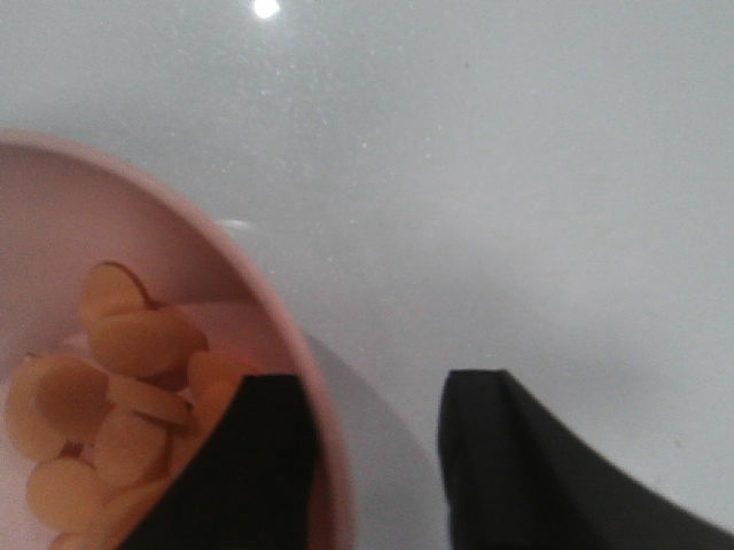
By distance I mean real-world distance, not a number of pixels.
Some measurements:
The estimated distance from pixel (335,383) to pixel (294,345) is 15mm.
distance from pixel (670,183) to pixel (623,86) is roughly 29mm
The z-distance from the camera to pixel (286,20) is 163mm.
In this image, the depth of pixel (623,86) is roughly 151mm.
Taking pixel (286,460) as the reference, pixel (637,93) is farther away by 61mm.
